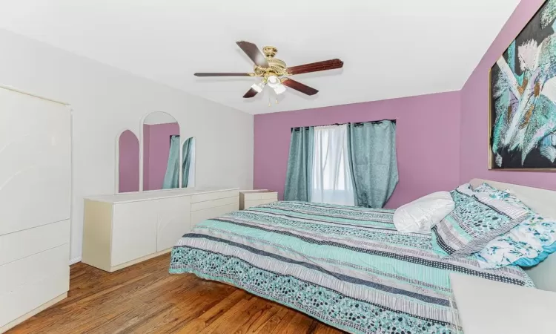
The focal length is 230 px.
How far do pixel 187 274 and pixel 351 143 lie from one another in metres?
3.19

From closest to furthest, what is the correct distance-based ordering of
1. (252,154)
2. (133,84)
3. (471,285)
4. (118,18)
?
(471,285) → (118,18) → (133,84) → (252,154)

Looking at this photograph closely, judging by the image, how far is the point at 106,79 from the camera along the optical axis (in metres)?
2.80

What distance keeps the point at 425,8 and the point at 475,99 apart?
5.16 ft

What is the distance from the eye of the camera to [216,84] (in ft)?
11.0

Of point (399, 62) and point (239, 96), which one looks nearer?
point (399, 62)

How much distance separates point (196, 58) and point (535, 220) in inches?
114

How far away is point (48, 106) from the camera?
1.75 meters

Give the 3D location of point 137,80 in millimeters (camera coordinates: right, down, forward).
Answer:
(-1862, -1145, 3107)

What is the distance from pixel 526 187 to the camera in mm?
1396

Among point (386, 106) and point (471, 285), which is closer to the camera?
point (471, 285)

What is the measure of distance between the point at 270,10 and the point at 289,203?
2.08m

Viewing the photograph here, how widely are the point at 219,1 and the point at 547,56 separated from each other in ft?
6.55

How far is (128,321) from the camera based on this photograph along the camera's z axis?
166 centimetres

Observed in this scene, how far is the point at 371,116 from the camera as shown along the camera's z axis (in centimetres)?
403

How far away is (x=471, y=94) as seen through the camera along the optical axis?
2844 millimetres

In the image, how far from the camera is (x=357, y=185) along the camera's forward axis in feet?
13.3

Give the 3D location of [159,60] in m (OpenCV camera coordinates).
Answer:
(-1.33, -1.19, 2.62)

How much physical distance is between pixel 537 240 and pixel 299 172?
3618 mm

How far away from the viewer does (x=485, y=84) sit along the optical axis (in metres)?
2.29

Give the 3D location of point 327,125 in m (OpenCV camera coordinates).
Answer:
(0.93, -0.79, 4.41)

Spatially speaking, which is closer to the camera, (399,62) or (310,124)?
(399,62)

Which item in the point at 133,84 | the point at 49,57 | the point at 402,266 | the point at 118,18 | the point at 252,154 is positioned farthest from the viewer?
the point at 252,154
